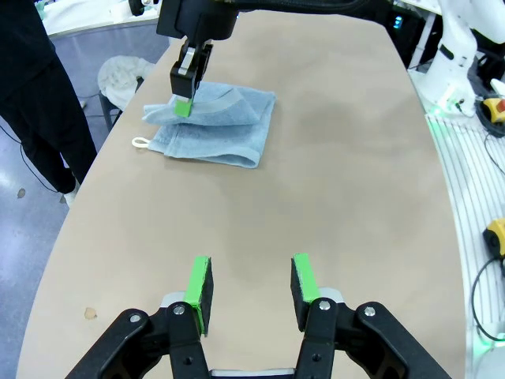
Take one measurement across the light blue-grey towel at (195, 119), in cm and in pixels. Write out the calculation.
Real span ~ 20.0 cm
Edges: (144, 112), (268, 130)
Span in pixels = sqrt((268 - 144)**2 + (130 - 112)**2) = 125 px
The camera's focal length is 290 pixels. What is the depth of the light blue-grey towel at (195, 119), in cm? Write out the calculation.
Depth = focal length * real span / span in pixels = 290 * 20.0 / 125 = 46.4 cm
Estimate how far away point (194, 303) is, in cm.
10.2
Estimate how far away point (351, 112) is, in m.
0.498
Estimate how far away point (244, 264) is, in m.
0.343
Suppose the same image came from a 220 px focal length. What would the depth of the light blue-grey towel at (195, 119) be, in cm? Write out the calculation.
Depth = focal length * real span / span in pixels = 220 * 20.0 / 125 = 35.2 cm
